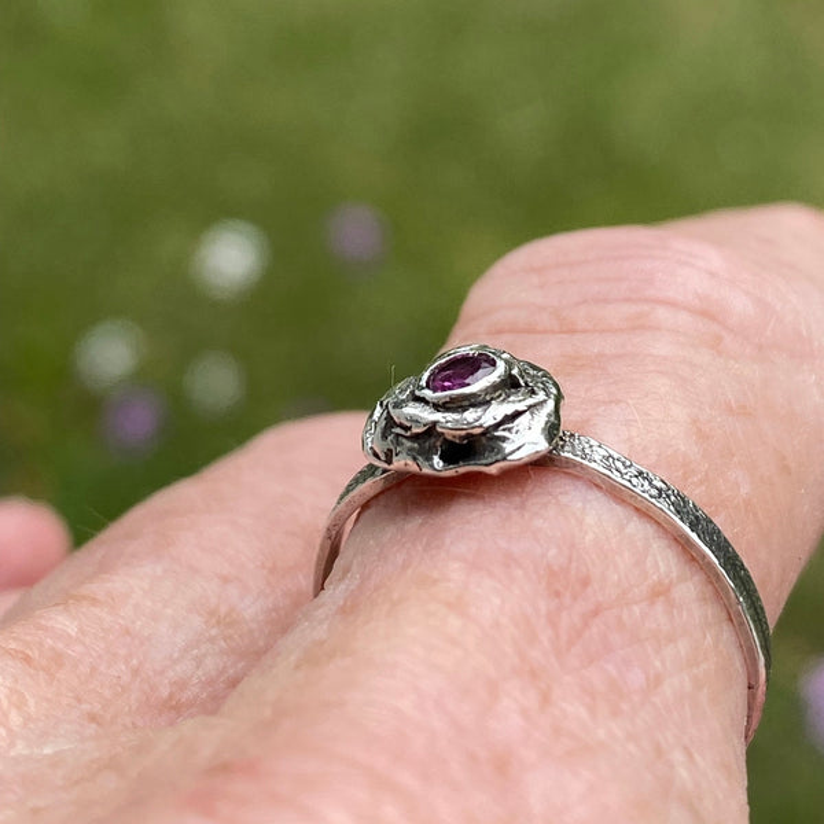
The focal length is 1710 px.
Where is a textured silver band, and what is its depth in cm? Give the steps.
Location: (620, 486)
Edges: (364, 445), (760, 598)
Span in pixels = sqrt((760 - 364)^2 + (598 - 445)^2) = 425 px
Real span ≈ 1.8 cm
Depth = focal length * real span / span in pixels = 1710 * 1.8 / 425 = 7.2 cm
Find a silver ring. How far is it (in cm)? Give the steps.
Location: (529, 431)
Edges: (385, 394), (768, 625)
Span in pixels = sqrt((768 - 385)^2 + (625 - 394)^2) = 447 px
Real span ≈ 1.8 cm
Depth = focal length * real span / span in pixels = 1710 * 1.8 / 447 = 6.9 cm
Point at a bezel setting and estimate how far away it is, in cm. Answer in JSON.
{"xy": [466, 416], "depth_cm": 6.8}
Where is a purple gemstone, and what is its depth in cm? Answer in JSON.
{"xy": [460, 371], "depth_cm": 7.0}
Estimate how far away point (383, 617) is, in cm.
6.7
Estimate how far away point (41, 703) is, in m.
0.07
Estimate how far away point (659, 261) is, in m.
0.09
